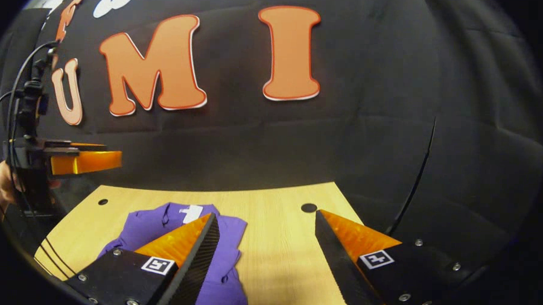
what depth is the purple garment seen at (228,253) at
Tell me briefly.
16.8 inches from the camera.
The point at (335,44) is how far from the camera? Tell me briefly.
I'd say 17.1 inches.
Along the viewing direction, how far away is the wooden table seen at (282,251)? Tell me briefly.
Maybe 17.3 inches.
camera to the point at (263,36) distance pls
Tell me briefly.
Maybe 16.2 inches.
Can you tell how far the point at (323,163) is from the camera? Tell me briefly.
Roughly 27.0 inches from the viewpoint.
What's the depth to the point at (329,178)? Tell me briefly.
28.9 inches or so.
Depth check: is the point at (354,116) in front of the point at (239,251) from the camera's point of view?
Nope
